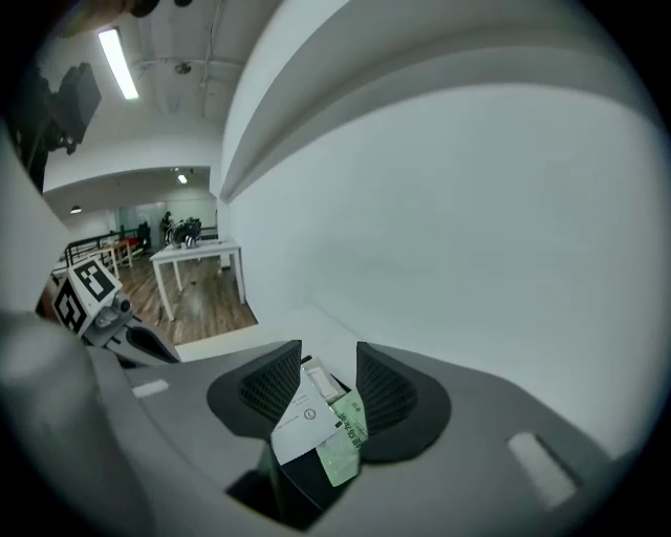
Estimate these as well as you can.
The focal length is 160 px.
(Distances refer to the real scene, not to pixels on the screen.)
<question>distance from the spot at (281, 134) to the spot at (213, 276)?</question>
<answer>2996 millimetres.</answer>
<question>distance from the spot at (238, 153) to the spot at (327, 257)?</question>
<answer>1001 millimetres.</answer>
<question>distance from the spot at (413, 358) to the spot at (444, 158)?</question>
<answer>313 millimetres.</answer>
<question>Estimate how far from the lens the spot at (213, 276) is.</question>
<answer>2639 millimetres.</answer>
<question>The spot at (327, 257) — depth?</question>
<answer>485 millimetres.</answer>
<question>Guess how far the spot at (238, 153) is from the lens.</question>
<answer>832 millimetres.</answer>
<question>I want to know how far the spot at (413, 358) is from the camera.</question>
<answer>74 millimetres.</answer>
